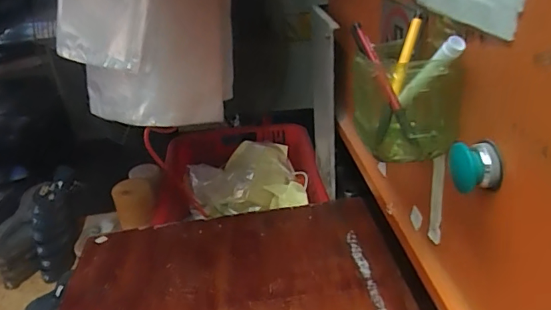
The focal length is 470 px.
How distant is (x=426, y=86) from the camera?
375 millimetres

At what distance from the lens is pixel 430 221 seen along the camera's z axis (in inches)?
18.75

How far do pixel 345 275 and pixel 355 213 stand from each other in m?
0.143

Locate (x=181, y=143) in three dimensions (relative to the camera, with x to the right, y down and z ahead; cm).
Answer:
(-26.4, -3.3, 132.2)

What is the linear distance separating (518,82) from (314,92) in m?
0.933

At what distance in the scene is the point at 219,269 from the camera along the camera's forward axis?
2.294ft

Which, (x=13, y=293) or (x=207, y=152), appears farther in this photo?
(x=207, y=152)

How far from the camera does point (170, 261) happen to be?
72.9cm

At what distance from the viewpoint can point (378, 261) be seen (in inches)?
26.70

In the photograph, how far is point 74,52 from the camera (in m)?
0.600

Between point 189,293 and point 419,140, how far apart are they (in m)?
0.422

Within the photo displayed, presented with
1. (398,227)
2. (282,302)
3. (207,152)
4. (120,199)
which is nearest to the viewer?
(398,227)

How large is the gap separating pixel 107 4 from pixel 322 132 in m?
0.896

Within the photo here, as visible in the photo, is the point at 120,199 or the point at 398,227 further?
the point at 120,199

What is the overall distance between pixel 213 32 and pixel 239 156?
0.419m

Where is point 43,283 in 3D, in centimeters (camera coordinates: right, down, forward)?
(-49.8, 27.7, 101.4)

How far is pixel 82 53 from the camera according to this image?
602mm

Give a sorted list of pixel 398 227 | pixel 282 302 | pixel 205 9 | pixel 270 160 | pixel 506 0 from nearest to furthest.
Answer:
pixel 506 0 → pixel 398 227 → pixel 282 302 → pixel 205 9 → pixel 270 160

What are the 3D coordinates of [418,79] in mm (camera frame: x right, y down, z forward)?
(115, -61, 379)

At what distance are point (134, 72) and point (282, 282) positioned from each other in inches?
13.66

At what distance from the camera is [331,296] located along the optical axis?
0.634m

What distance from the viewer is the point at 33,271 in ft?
3.366

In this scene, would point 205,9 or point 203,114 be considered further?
point 205,9
